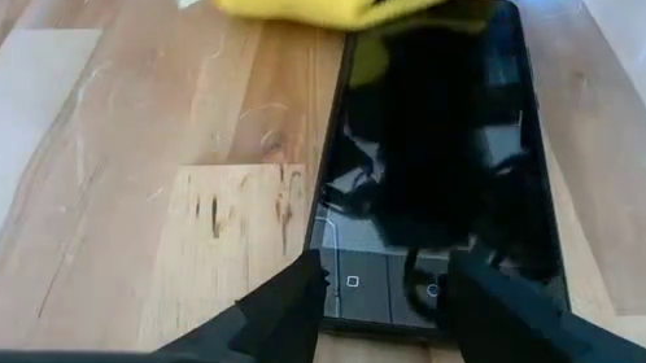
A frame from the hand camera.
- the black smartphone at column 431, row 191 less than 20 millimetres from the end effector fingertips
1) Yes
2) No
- 2) No
